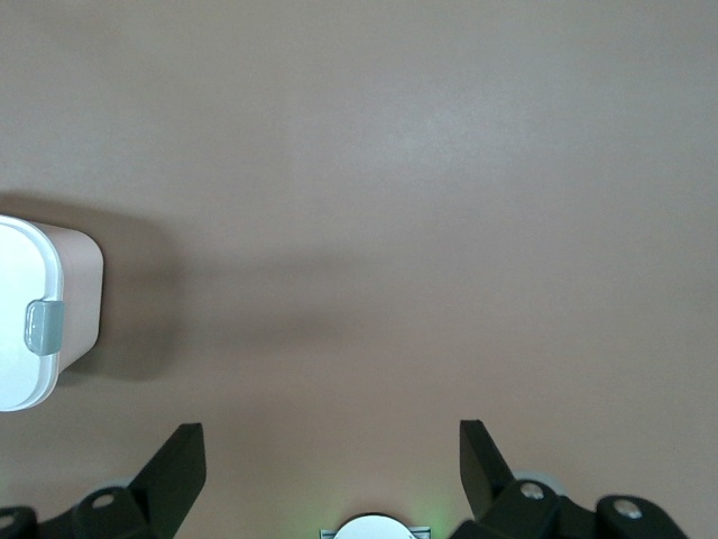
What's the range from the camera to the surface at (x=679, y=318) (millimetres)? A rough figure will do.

roughly 653mm

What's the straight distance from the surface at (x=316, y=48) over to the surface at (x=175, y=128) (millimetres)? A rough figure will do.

roughly 228mm

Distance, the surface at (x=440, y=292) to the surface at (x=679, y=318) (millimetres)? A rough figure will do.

roughly 367mm

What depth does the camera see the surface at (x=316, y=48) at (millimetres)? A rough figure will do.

roughly 590mm

